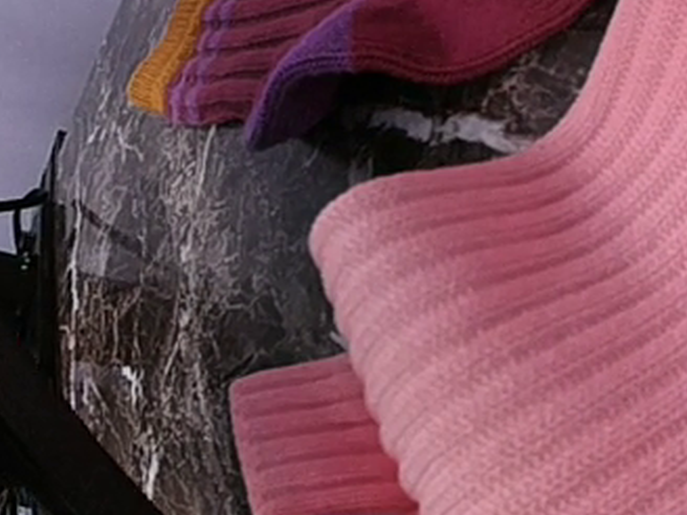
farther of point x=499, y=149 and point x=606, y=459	point x=499, y=149
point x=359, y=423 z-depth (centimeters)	10.7
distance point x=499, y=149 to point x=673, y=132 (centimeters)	3.9
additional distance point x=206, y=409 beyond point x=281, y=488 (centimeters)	8.4
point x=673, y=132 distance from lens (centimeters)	7.7
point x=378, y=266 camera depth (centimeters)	8.4
